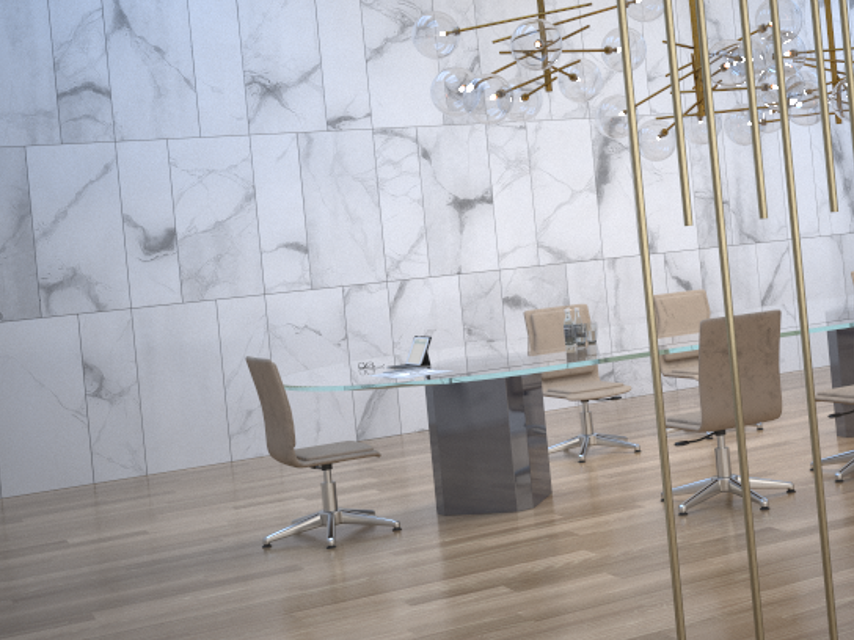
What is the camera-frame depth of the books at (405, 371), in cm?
729.5
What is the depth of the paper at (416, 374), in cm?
719.8
